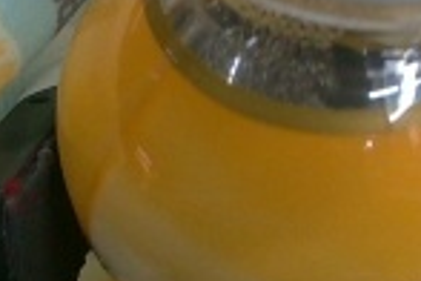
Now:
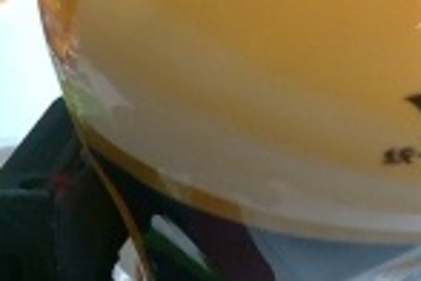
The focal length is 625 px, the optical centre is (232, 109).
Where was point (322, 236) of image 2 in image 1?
moved
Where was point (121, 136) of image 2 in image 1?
moved
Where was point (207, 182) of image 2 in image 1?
moved
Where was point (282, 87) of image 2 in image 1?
moved
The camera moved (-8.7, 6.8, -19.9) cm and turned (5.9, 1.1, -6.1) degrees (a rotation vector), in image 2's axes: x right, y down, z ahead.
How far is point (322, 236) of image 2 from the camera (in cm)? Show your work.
Match in image 1: it moved, so can't triangulate
Depth by eye ≈ 6.8 cm
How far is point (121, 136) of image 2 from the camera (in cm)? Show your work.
Match in image 1: it moved, so can't triangulate
Depth by eye ≈ 6.9 cm
